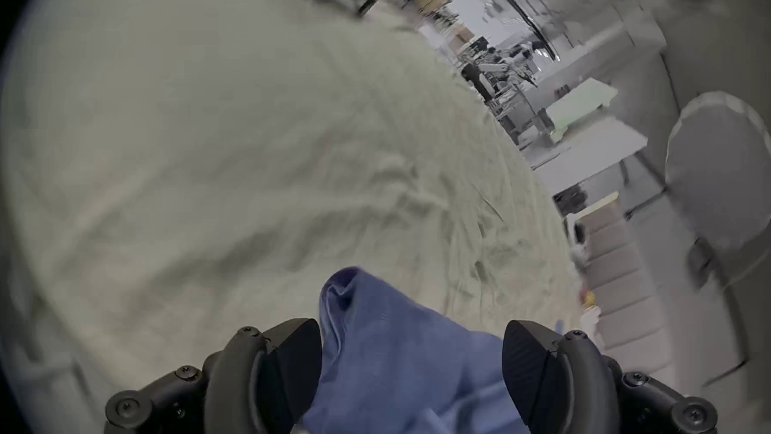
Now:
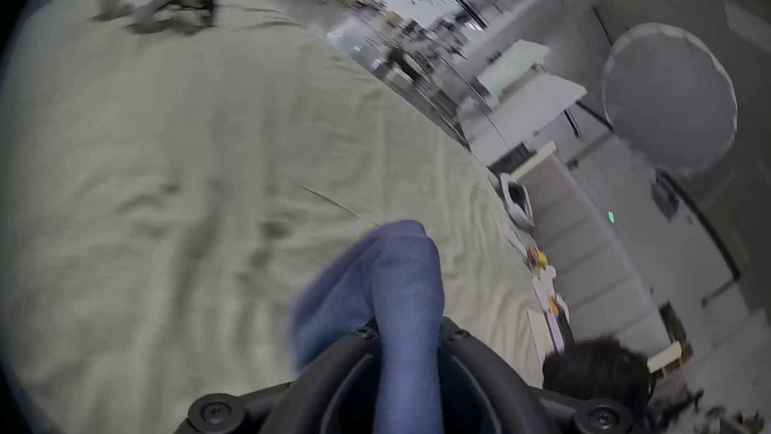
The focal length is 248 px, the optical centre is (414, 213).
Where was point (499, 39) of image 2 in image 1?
[568, 72]
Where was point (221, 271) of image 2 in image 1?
[460, 257]
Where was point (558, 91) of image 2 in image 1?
[621, 138]
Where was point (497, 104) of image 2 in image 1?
[561, 139]
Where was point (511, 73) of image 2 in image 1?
[578, 110]
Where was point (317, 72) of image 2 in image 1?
[454, 87]
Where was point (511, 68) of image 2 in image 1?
[578, 106]
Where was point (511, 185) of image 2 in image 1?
[576, 225]
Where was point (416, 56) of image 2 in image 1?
[489, 77]
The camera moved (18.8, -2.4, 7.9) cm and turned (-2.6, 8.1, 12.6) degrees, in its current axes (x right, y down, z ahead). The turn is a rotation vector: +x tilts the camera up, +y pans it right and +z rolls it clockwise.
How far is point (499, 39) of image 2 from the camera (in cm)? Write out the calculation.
Same point in image 1: (568, 72)
Lens distortion: too large to triangulate
Depth ~ 462.9 cm
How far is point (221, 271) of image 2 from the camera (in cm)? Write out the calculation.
Same point in image 1: (460, 257)
Lens distortion: too large to triangulate
Depth ~ 17.0 cm
